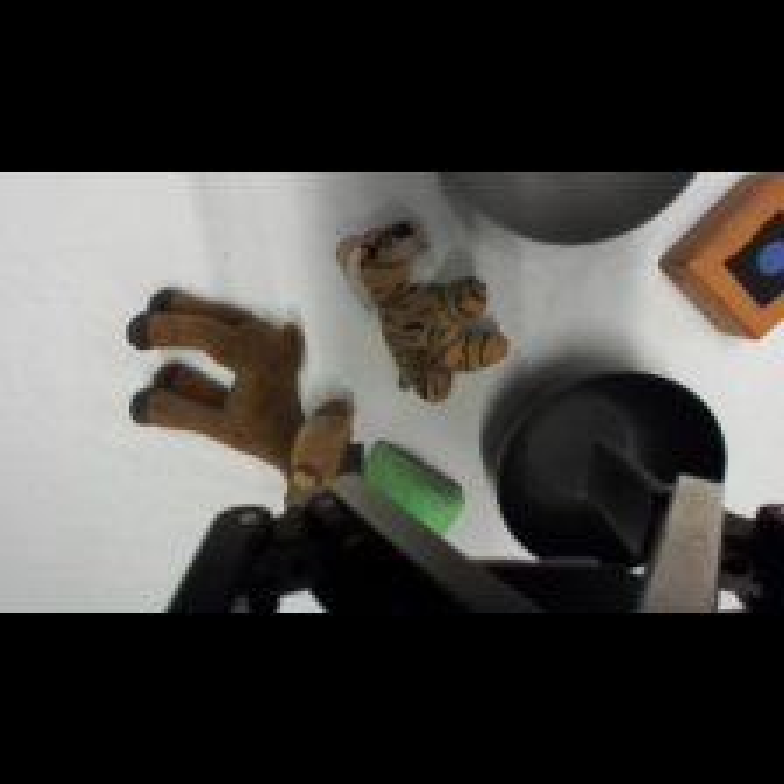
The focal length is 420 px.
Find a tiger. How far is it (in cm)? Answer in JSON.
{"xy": [425, 316], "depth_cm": 27.3}
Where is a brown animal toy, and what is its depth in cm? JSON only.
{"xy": [264, 390], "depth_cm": 32.8}
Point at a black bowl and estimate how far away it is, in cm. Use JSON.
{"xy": [561, 449], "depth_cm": 39.1}
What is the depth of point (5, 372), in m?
0.374
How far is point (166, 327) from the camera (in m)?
0.315
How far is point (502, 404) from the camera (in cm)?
38.3
